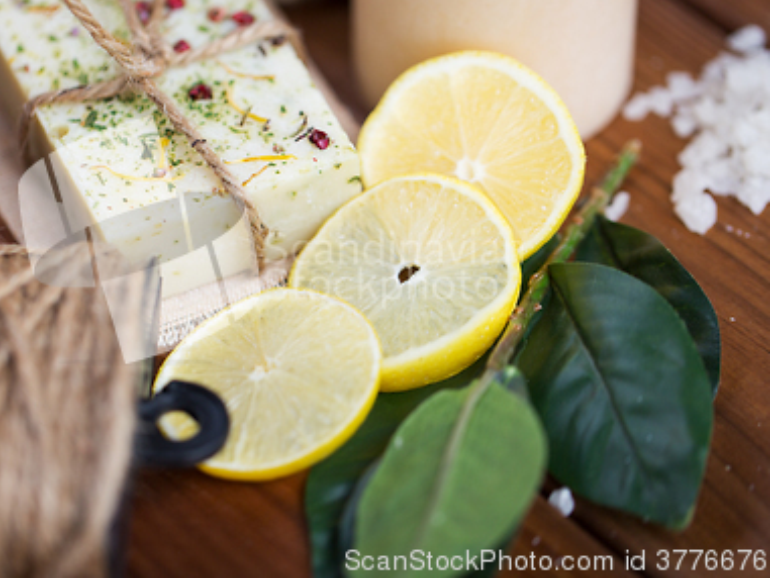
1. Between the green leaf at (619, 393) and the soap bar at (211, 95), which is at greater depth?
The soap bar.
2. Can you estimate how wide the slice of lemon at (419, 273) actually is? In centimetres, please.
5.0 cm.
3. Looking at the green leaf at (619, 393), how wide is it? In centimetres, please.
3.9 cm.
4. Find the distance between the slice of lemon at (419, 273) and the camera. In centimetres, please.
32.8 cm.
